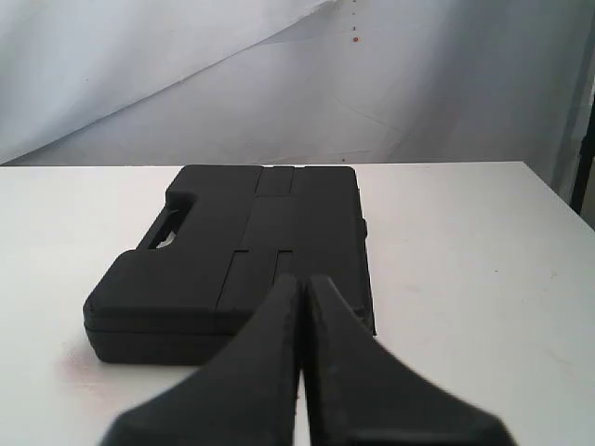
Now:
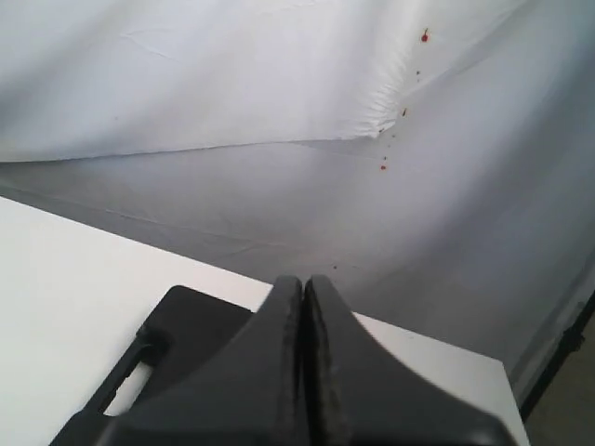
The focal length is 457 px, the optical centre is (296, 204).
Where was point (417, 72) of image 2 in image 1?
out of view
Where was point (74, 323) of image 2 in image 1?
[104, 227]
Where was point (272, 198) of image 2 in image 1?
[261, 109]
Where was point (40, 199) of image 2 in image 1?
hidden
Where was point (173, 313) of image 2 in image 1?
[189, 181]
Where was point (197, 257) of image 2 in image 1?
hidden
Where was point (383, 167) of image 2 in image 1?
[355, 39]
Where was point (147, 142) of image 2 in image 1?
[124, 94]
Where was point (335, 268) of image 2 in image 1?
[343, 159]
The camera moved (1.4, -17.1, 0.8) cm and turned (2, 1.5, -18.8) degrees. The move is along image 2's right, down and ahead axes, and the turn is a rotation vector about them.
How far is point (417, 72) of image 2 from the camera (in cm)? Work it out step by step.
Match in image 1: out of view, so can't triangulate
Depth ≈ 82.1 cm
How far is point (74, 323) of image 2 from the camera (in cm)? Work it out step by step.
Match in image 1: (104, 227)
Lens distortion: small
Without the rotation = (104, 227) rotated by (-2, -1.5, 18.8) degrees = (90, 177)
Disparity in y = 177 - 323 = -146 px
Pixels from centre = 177 - 204 = -27 px
Depth = (focal length × move down - pixels from centre × move ahead) / disparity = (457 × (-17.1) - (-27) × 0.8) / (-146) = (-7814.7 - (-21.6)) / (-146) = -7793.1 / (-146) = 53.4 cm
